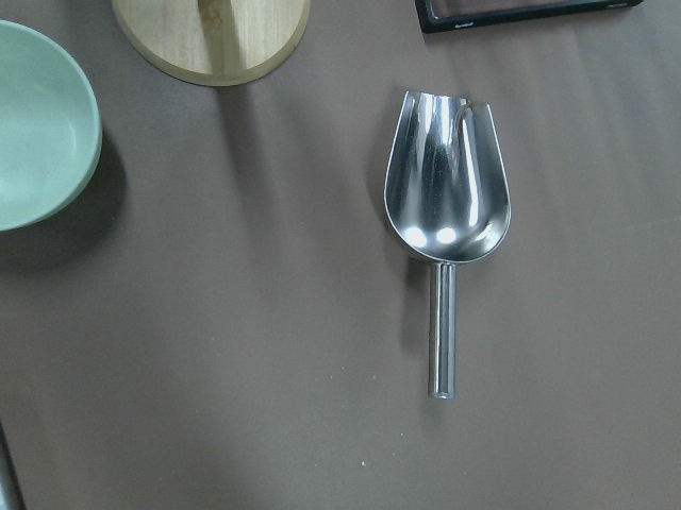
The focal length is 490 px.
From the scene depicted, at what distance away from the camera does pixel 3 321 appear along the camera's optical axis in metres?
0.35

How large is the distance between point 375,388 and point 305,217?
14.4cm

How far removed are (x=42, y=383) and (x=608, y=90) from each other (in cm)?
51.2

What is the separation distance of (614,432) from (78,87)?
0.49m

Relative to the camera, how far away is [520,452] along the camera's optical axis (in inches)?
15.71

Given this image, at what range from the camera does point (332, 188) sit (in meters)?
0.39

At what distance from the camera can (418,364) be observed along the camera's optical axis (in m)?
0.39

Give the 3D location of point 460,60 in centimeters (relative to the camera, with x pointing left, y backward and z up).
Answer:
(-9.9, -41.2, 16.2)

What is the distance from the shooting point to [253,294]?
0.37 m

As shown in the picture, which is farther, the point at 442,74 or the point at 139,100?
the point at 442,74

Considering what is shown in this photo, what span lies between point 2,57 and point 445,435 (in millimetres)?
417

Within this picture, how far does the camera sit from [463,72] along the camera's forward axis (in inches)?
16.22

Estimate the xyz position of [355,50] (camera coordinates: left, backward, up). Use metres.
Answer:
(-0.011, -0.399, 0.165)

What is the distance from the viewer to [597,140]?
1.400 ft

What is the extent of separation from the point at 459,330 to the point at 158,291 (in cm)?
23.5

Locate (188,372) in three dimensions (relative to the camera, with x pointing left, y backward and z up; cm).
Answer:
(11.3, -36.4, -8.8)

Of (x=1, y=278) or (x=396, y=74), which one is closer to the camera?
(x=1, y=278)

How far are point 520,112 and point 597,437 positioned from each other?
0.922 feet

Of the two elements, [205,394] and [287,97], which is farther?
[287,97]

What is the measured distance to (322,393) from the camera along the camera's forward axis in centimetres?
37.8

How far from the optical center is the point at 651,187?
432 mm
